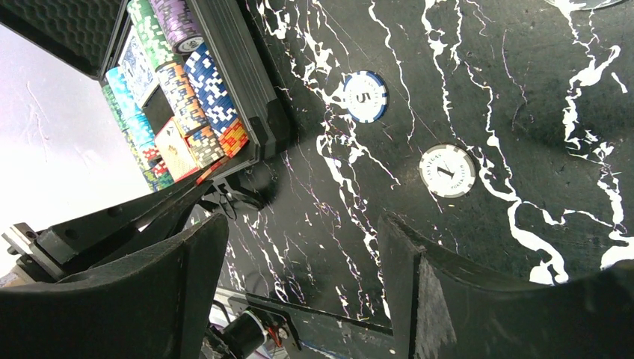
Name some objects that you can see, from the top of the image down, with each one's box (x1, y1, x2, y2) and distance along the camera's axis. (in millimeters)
purple poker chip stack: [150, 0, 203, 55], 279 mm
green poker chip stack: [127, 0, 178, 70], 313 mm
blue poker chip stack: [184, 43, 238, 137], 287 mm
orange poker chip stack: [157, 62, 209, 137], 325 mm
light blue chip stack: [105, 67, 143, 120], 432 mm
white poker chip: [344, 71, 387, 123], 250 mm
green poker chip stack: [102, 85, 128, 132], 474 mm
blue poker chip: [212, 96, 233, 108], 289 mm
light blue chip stack: [126, 114, 155, 147], 438 mm
orange poker chip stack: [218, 118, 249, 158], 294 mm
white poker chip: [419, 144, 476, 198], 228 mm

